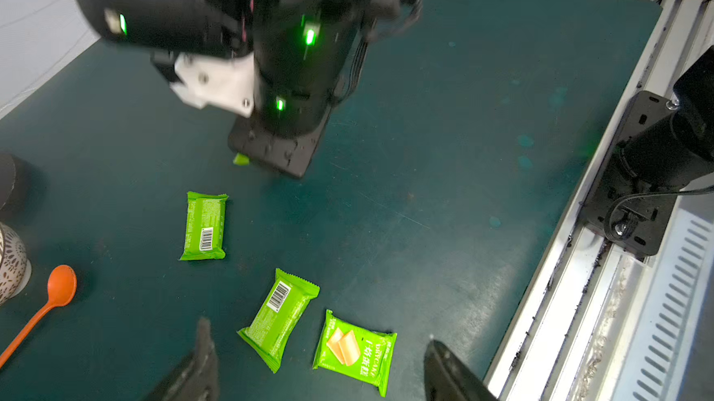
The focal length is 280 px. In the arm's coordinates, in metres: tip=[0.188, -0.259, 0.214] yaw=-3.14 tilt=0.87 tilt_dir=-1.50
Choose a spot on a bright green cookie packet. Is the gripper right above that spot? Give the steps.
Bright green cookie packet: pixel (204, 205)
Going straight down, the gripper lands at: (337, 333)
Gap right in the picture ≈ -0.157 m
Gap up in the picture ≈ 0.131 m
Picture right, in the arm's axes = (cos(yaw), sin(yaw)) = (cos(-3.14), sin(-3.14)) = (-1.000, -0.002)
Picture up, in the arm's axes = (-sin(yaw), cos(yaw)) = (0.002, -1.000)
Move = gap right × picture right + gap up × picture up = -0.157 × (-1.000, -0.002) + 0.131 × (0.002, -1.000) = (0.157, -0.131) m
Goal = tip + move = (0.188, -0.259) + (0.157, -0.131) = (0.345, -0.390) m
Length of the move = √(0.157² + (-0.131)²) = 0.204 m
Lined up (within 0.02 m)? 0.204 ≥ 0.02, so no
